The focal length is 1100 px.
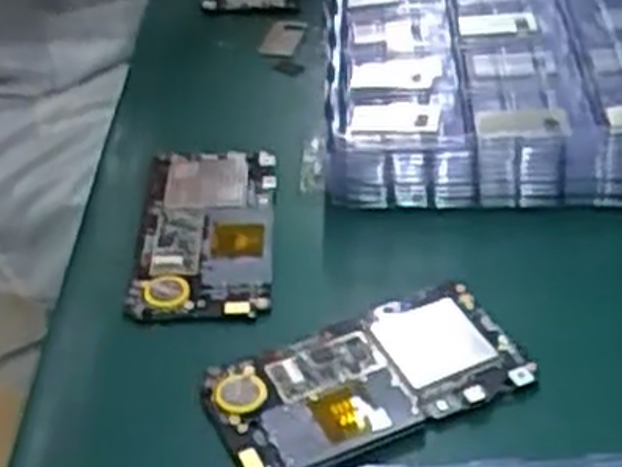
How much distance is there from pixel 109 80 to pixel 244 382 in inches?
17.23

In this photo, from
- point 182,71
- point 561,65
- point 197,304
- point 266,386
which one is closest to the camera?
point 266,386

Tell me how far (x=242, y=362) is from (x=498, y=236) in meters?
0.146

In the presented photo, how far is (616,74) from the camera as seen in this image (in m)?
0.583

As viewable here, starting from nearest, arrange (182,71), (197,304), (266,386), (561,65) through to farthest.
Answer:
(266,386) → (197,304) → (561,65) → (182,71)

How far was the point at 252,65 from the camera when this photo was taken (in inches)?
26.49

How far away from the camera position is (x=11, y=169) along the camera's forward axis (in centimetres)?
84.5

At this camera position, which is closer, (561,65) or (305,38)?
(561,65)

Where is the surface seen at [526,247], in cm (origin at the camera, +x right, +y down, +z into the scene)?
(10.1, 0.6, 52.1)

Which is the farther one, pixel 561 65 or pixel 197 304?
pixel 561 65

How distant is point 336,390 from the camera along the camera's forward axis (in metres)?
0.448

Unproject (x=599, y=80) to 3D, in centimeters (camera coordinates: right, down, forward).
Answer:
(15.3, -8.1, 58.2)

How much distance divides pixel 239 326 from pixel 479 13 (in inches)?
10.27

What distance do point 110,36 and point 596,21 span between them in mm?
386

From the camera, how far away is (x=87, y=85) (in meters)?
0.828

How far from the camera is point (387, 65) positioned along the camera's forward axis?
600 mm

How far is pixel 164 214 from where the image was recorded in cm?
54.4

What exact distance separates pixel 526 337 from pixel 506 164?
0.094 meters

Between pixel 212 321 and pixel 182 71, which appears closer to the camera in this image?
pixel 212 321

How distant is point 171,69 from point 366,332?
0.277 m

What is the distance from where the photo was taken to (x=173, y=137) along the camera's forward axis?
23.75 inches

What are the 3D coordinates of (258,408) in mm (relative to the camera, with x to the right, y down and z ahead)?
(-21, 68, 438)

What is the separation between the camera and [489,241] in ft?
1.724
